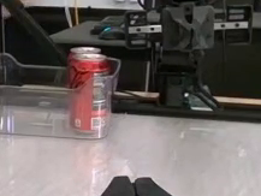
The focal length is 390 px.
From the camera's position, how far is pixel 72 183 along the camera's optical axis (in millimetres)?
492

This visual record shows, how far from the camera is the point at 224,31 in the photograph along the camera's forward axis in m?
0.594

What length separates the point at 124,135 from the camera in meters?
0.667

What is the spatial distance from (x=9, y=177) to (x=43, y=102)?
15.3cm

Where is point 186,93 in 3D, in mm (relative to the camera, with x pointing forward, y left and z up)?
(780, -105, 8)

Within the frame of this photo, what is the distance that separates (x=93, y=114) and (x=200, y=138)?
18.6 cm

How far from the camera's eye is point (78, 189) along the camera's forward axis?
1.574 feet

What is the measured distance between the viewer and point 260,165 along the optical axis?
58.2 cm

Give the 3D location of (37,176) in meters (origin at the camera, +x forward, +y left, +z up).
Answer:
(0.504, 0.122, -0.103)

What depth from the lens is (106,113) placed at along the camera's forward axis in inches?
25.22

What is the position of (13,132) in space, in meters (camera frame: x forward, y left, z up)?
(0.632, 0.193, -0.057)

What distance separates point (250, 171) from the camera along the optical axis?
1.843 feet

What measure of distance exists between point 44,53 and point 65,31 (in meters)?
0.803

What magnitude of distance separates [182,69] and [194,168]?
250mm

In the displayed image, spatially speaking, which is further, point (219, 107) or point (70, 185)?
point (219, 107)

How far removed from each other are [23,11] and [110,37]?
1.996 feet

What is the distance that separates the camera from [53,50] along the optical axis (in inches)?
29.81

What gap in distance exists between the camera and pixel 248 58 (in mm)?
2815

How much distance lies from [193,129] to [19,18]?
0.387 m
